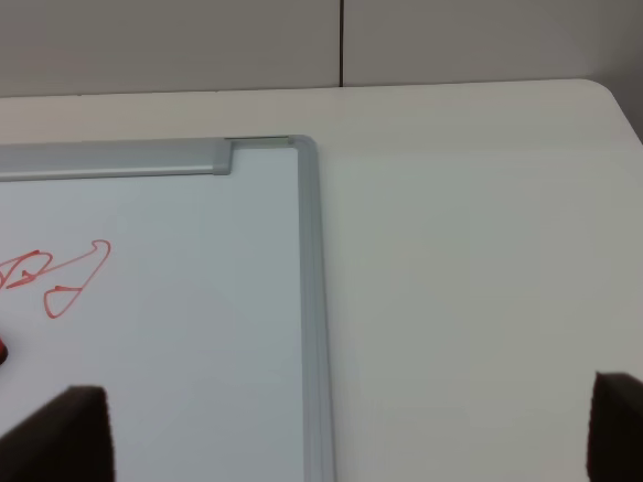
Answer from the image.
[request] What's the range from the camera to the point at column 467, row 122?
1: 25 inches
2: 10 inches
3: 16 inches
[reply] 1: 25 inches
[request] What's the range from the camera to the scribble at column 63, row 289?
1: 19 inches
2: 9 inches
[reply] 1: 19 inches
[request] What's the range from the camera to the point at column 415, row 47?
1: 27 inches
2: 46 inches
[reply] 1: 27 inches
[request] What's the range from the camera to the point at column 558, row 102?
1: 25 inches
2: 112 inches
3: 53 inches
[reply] 1: 25 inches
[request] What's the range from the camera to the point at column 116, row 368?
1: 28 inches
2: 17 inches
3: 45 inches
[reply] 2: 17 inches
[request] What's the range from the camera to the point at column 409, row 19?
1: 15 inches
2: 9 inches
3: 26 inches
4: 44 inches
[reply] 3: 26 inches
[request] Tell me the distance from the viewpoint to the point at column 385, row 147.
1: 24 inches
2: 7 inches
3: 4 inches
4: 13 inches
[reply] 1: 24 inches
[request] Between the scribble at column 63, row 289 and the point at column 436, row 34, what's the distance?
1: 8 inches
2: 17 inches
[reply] 2: 17 inches
